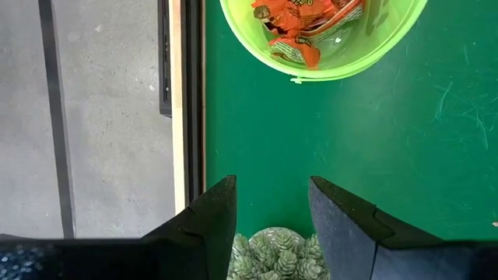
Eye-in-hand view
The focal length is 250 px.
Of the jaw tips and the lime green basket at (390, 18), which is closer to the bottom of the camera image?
The jaw tips.
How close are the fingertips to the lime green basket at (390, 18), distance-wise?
Around 0.188 meters.
